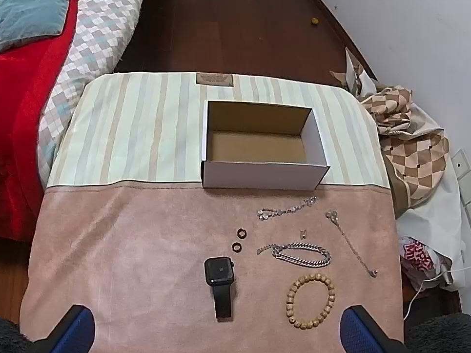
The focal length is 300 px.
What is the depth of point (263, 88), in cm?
55.9
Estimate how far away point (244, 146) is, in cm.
49.1
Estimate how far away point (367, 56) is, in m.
1.231
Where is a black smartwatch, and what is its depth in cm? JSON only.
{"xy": [219, 270], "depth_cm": 35.4}
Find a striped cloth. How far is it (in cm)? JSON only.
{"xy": [135, 127], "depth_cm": 49.9}
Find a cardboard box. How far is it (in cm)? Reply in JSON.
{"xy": [268, 147], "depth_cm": 49.2}
